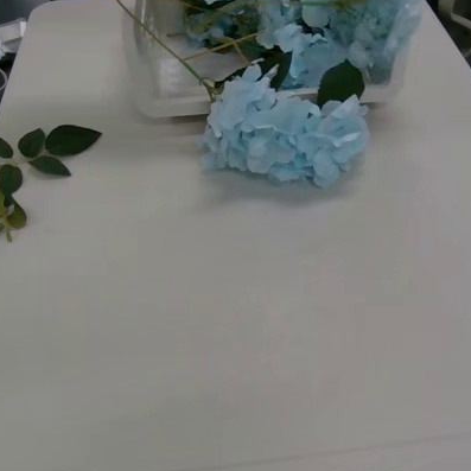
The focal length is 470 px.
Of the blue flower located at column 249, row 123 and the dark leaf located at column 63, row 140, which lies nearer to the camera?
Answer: The blue flower
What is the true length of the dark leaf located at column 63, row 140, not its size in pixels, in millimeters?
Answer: 64 mm
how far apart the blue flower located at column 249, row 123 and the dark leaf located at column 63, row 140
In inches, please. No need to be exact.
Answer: 11 in
